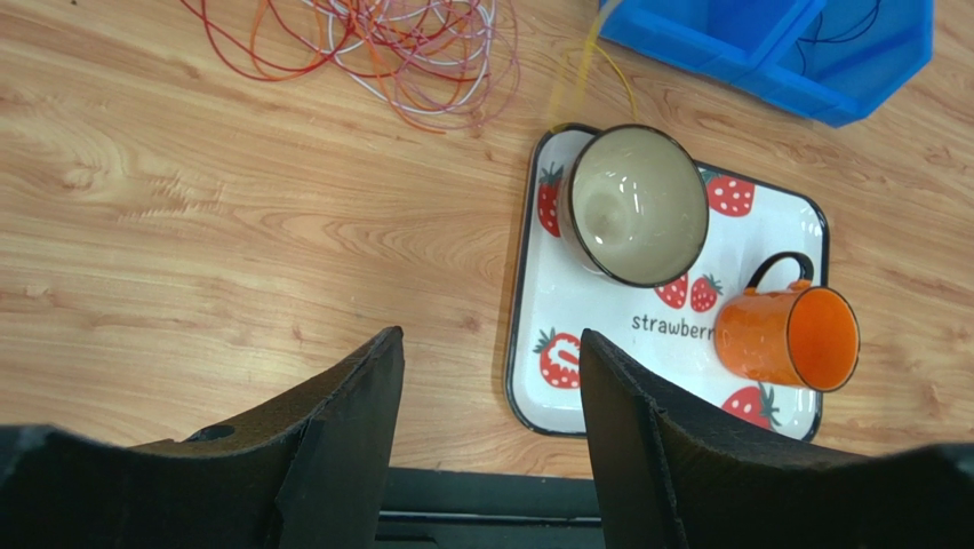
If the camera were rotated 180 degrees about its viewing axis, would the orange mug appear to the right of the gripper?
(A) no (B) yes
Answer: (A)
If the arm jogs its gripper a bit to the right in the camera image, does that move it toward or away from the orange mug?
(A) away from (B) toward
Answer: (B)
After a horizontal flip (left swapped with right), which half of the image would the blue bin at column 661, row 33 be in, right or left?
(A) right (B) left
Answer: (B)
